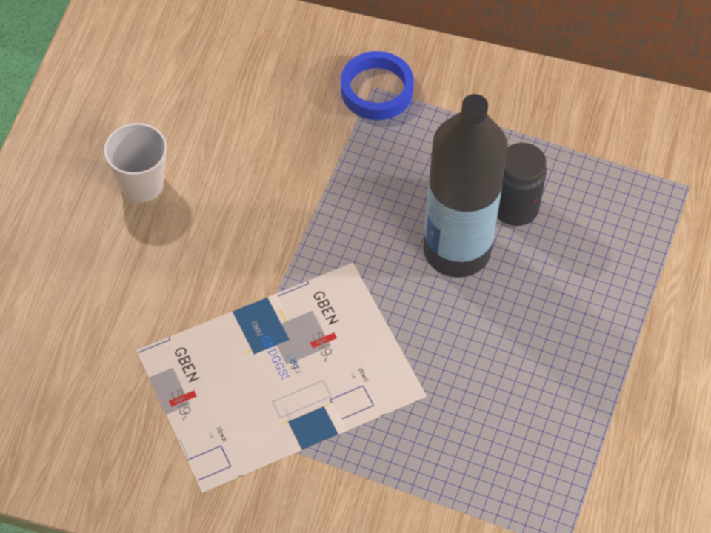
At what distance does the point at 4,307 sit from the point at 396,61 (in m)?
0.622

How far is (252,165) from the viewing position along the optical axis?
2.219m

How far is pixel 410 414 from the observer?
80.15 inches

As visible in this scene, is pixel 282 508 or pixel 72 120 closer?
pixel 282 508

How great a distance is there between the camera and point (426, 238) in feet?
6.937

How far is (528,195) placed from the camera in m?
2.108

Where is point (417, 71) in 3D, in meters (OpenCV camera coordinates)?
(0.085, -0.268, 2.302)

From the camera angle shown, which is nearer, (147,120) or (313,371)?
(313,371)

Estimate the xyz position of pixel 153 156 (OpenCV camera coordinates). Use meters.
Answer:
(-0.263, -0.143, 2.187)

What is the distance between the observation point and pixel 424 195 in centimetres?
219.8

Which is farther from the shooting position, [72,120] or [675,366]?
[72,120]

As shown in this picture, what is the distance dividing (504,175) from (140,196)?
0.471m

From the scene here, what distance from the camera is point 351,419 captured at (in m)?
2.032

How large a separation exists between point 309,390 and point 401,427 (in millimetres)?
122

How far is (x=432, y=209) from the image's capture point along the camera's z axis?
6.687 feet

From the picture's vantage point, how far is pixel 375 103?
7.360ft

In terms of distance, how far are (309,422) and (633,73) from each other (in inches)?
35.90

